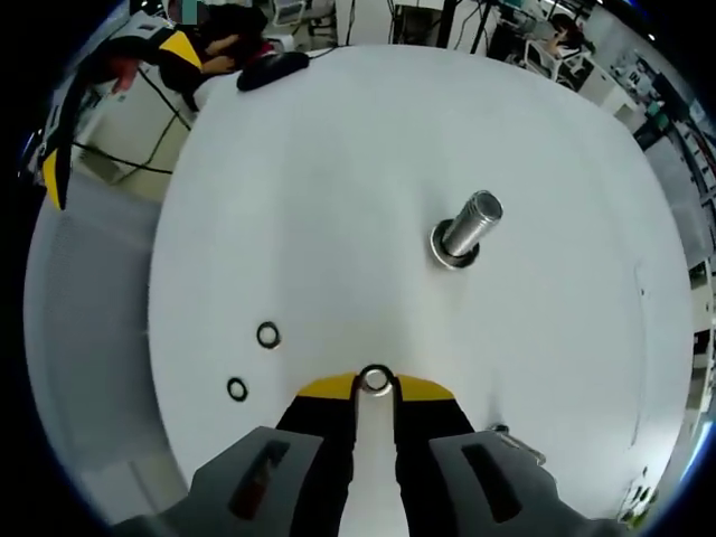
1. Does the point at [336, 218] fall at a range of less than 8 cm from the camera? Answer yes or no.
no
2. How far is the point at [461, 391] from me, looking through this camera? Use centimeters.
14.2 cm
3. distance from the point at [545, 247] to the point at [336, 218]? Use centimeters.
18.3 cm
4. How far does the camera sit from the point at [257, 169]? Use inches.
7.4 in
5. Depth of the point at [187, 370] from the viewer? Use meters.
0.143 m
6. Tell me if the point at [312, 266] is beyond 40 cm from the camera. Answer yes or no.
no
